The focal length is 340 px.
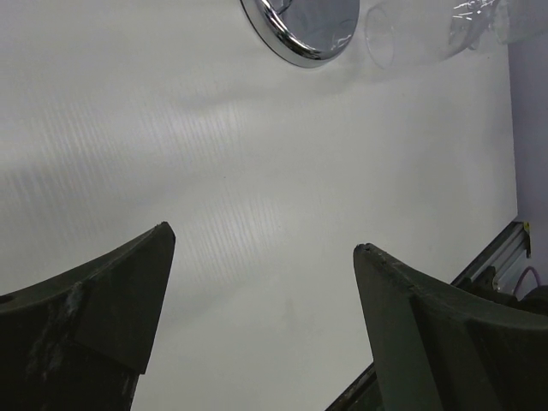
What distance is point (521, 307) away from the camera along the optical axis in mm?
518

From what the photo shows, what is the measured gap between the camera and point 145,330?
0.113m

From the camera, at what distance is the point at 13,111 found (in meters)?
0.197

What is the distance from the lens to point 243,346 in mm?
308

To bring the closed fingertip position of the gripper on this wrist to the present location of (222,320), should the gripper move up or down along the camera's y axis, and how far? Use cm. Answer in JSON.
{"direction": "down", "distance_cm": 7.8}

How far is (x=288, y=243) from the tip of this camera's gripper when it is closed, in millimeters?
187

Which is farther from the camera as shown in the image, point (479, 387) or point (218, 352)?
point (218, 352)

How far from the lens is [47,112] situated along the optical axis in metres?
0.207

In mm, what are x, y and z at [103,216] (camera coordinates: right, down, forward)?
(-119, 5, 230)

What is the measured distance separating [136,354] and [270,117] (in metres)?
0.248

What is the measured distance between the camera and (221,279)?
29.0cm

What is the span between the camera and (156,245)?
0.133 meters

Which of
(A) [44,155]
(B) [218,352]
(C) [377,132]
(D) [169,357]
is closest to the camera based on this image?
(A) [44,155]

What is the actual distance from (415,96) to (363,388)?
39.7 centimetres

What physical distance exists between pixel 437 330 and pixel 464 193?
0.581 metres

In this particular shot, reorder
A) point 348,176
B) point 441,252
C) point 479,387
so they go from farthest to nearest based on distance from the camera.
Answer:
point 441,252 > point 348,176 > point 479,387

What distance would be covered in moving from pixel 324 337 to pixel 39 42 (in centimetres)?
36.1

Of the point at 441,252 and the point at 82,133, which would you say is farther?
the point at 441,252

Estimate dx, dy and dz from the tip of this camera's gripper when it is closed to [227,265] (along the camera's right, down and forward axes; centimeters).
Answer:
(-3.6, 3.0, 14.3)

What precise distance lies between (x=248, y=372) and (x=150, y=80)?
0.869 ft

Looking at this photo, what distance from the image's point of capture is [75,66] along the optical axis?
0.215 metres

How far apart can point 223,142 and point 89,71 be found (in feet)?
0.355

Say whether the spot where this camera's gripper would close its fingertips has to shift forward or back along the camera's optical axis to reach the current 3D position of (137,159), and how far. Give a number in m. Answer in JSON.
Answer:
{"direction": "forward", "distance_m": 0.093}

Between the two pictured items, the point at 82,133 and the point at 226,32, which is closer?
the point at 82,133

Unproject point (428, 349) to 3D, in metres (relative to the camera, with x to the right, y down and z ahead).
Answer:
(0.037, 0.034, 0.081)

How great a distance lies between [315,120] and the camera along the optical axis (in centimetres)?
34.9

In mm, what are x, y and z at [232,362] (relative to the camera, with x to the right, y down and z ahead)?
(-40, 138, 301)
